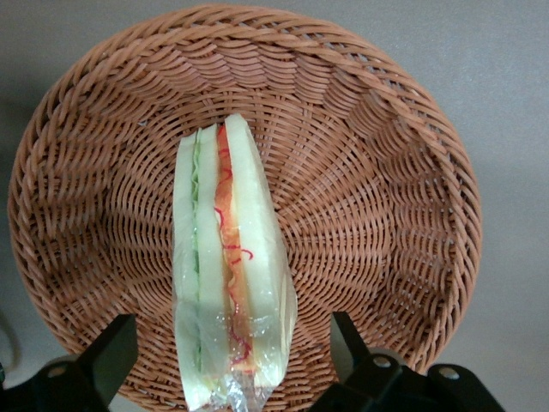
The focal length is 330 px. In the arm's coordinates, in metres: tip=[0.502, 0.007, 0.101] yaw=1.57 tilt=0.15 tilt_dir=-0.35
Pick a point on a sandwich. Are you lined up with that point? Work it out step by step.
Sandwich: at (227, 275)
Spot straight below the gripper: (252, 317)
Gap right in the picture ≈ -0.010 m
Gap up in the picture ≈ 0.023 m
Picture right, in the arm's axes = (cos(yaw), sin(yaw)) = (cos(1.57), sin(1.57)) = (0.001, 1.000)
Picture up, in the arm's axes = (-sin(yaw), cos(yaw)) = (-1.000, 0.001)
Move = gap right × picture right + gap up × picture up = -0.010 × (0.001, 1.000) + 0.023 × (-1.000, 0.001) = (-0.023, -0.010) m
New position = tip + move = (0.502, 0.007) + (-0.023, -0.010) = (0.479, -0.003) m
Distance to move = √((-0.023)² + (-0.010)²) = 0.025 m
Lined up (within 0.02 m)? 0.025 ≥ 0.02, so no
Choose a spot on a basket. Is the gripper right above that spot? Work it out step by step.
Basket: at (378, 215)
Spot straight below the gripper: (252, 317)
Gap right in the picture ≈ 0.081 m
Gap up in the picture ≈ 0.024 m
Picture right, in the arm's axes = (cos(yaw), sin(yaw)) = (cos(1.57), sin(1.57)) = (0.001, 1.000)
Picture up, in the arm's axes = (-sin(yaw), cos(yaw)) = (-1.000, 0.001)
Move = gap right × picture right + gap up × picture up = 0.081 × (0.001, 1.000) + 0.024 × (-1.000, 0.001) = (-0.024, 0.081) m
New position = tip + move = (0.502, 0.007) + (-0.024, 0.081) = (0.478, 0.088) m
Distance to move = √((-0.024)² + 0.081²) = 0.084 m
Lined up (within 0.02 m)? 0.084 ≥ 0.02, so no
